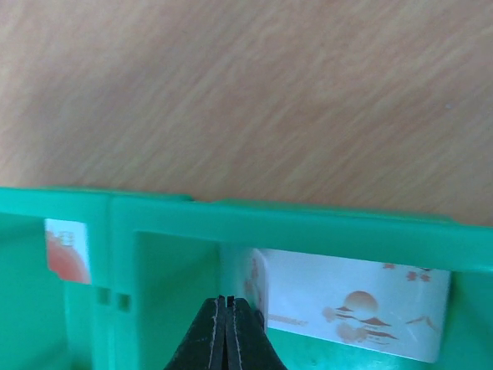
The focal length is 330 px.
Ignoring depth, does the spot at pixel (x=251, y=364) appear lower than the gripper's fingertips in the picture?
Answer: Yes.
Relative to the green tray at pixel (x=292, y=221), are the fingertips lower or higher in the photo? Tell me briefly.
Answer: In the photo, the fingertips appear lower than the green tray at pixel (x=292, y=221).
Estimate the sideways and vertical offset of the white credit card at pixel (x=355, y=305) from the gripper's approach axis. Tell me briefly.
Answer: It's 5.3 centimeters right and 2.5 centimeters down.
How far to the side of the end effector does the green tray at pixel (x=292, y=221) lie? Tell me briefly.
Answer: 1.7 centimeters right.
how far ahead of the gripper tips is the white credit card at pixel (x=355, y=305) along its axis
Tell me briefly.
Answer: Still 3.0 centimeters.
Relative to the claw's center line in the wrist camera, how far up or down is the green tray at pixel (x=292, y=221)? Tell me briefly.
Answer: Moving 3.0 centimeters up aligns it.
